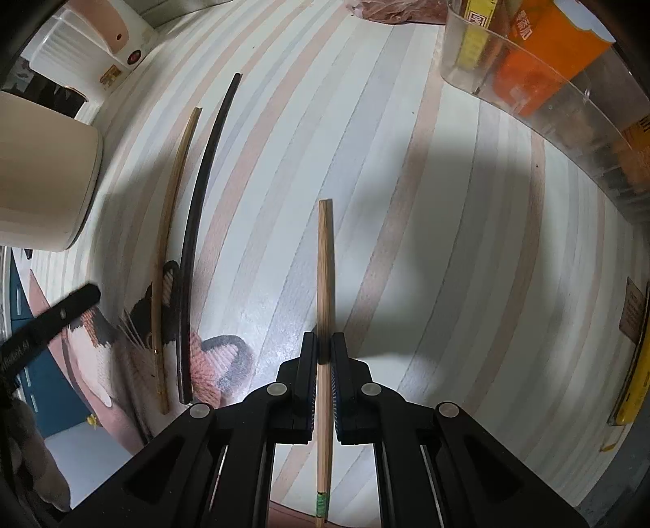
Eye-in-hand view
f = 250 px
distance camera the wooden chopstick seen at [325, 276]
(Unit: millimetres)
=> approx. 129 mm
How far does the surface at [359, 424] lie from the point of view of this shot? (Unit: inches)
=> approx. 2.6 in
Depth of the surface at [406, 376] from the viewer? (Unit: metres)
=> approx. 0.126 m
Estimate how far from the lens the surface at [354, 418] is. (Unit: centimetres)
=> approx. 6.7 cm
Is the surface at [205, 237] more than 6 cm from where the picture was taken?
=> yes
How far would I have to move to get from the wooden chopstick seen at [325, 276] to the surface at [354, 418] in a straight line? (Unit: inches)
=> approx. 3.0 in
